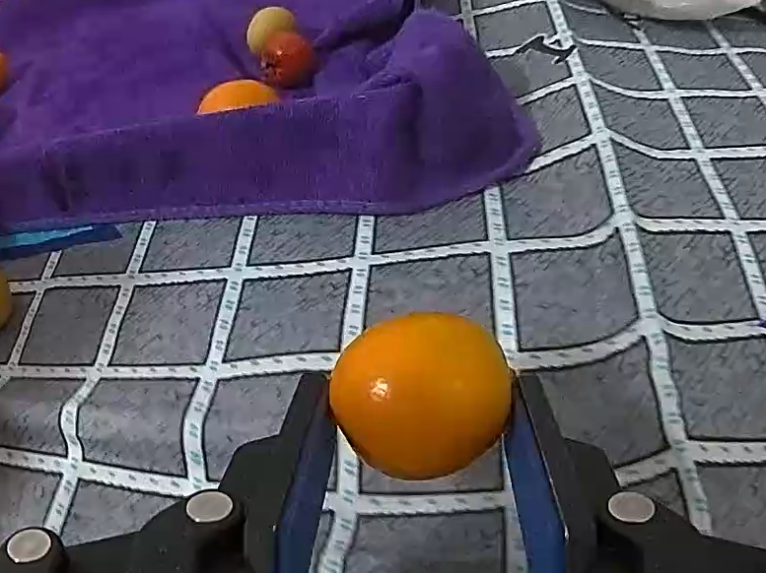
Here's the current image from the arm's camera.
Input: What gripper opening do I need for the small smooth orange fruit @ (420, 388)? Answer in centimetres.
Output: 3.2 centimeters
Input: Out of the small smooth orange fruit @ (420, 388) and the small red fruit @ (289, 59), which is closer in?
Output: The small smooth orange fruit
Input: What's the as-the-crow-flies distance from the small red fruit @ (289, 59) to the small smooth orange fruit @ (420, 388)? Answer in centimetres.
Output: 18.6 centimeters
